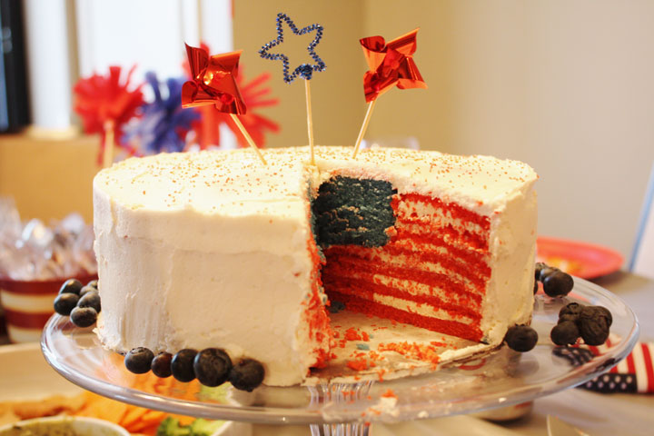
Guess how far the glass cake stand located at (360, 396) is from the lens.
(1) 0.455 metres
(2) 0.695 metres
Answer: (1) 0.455 metres
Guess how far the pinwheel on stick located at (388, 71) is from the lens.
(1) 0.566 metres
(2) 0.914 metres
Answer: (1) 0.566 metres
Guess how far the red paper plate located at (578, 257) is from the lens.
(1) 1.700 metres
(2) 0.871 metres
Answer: (2) 0.871 metres
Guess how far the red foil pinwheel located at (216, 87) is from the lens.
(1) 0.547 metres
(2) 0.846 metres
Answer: (1) 0.547 metres
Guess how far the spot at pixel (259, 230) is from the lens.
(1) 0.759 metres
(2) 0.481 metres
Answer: (2) 0.481 metres
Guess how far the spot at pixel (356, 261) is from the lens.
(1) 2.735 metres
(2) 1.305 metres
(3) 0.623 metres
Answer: (3) 0.623 metres
